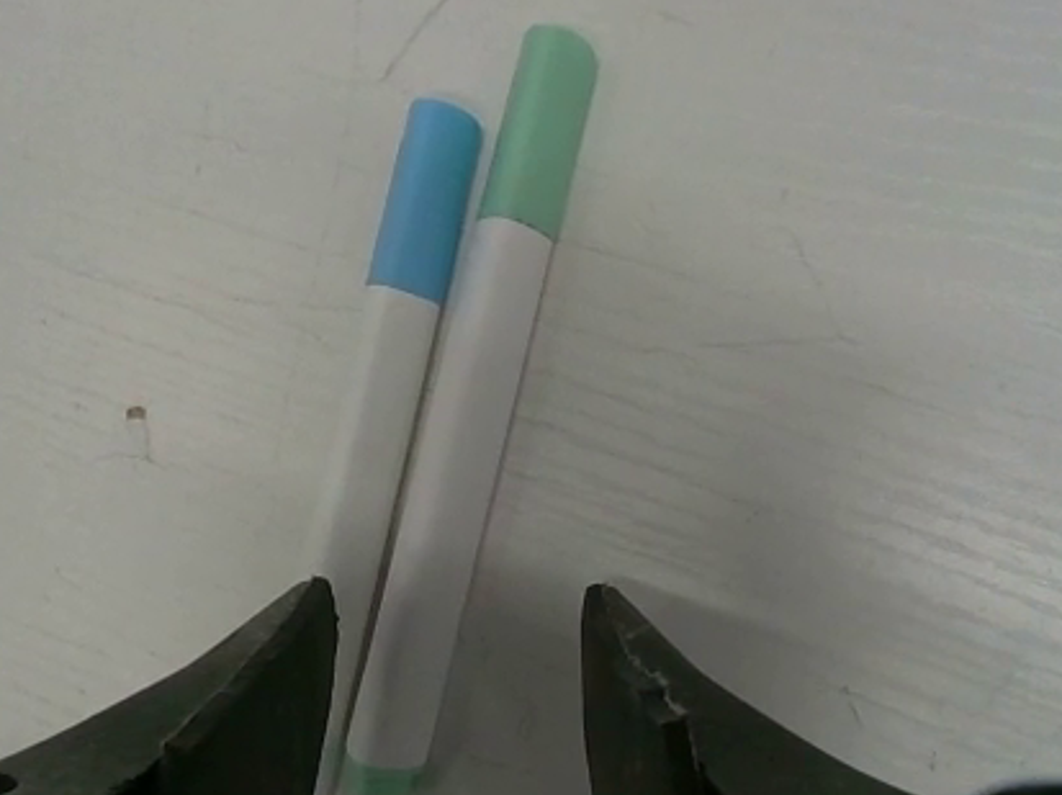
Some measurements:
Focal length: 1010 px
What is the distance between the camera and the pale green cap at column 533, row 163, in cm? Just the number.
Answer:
15.6
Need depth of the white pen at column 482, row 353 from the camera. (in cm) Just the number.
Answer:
15.9
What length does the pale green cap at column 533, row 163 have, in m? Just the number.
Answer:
0.030
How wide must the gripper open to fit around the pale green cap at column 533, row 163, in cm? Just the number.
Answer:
1.2
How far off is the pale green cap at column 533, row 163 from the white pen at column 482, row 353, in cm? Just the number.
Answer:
3.0
